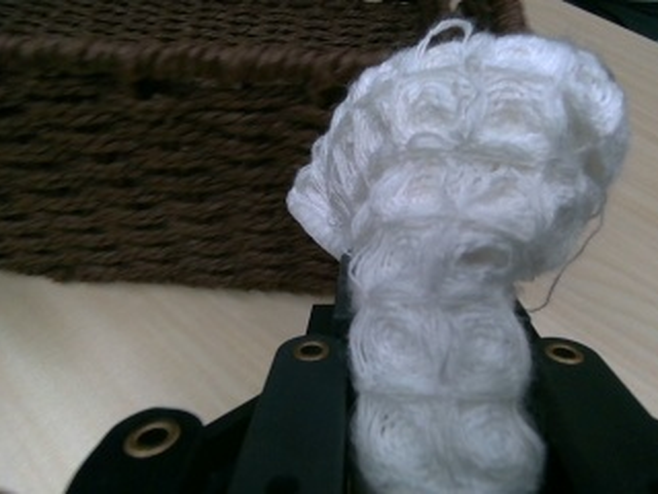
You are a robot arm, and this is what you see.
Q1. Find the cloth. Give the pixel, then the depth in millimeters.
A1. (x=457, y=186), 67 mm

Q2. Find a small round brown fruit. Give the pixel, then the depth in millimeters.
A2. No small round brown fruit in view, so I can't say.

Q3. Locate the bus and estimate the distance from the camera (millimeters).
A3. I don't see any bus in this image.

